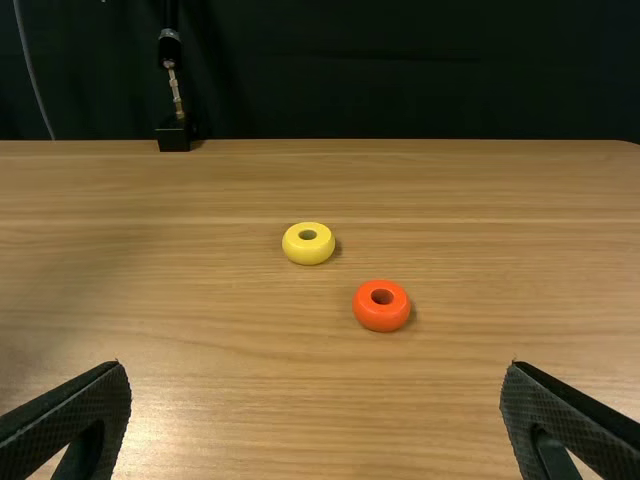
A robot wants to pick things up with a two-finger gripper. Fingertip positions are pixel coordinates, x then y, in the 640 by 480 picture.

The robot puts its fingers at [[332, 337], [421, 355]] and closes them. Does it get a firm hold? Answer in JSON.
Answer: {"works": false, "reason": "misses"}

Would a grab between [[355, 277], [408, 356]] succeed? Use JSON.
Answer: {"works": true}

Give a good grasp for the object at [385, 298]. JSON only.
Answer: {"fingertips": [[339, 306], [422, 319]]}

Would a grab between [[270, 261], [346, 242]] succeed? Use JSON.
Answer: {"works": true}

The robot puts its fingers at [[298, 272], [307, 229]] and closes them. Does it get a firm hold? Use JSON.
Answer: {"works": true}

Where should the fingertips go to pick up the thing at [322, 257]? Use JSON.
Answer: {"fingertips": [[271, 250], [344, 248]]}

